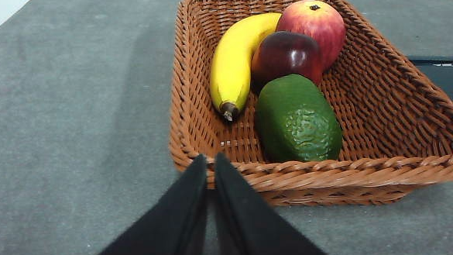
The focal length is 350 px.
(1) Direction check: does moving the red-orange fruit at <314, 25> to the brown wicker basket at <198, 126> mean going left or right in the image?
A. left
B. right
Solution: A. left
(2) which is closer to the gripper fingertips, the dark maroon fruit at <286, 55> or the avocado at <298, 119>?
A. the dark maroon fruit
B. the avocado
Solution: B. the avocado
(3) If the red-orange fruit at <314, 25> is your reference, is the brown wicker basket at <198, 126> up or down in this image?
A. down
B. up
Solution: A. down
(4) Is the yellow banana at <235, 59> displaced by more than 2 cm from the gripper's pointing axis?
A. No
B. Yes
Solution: B. Yes
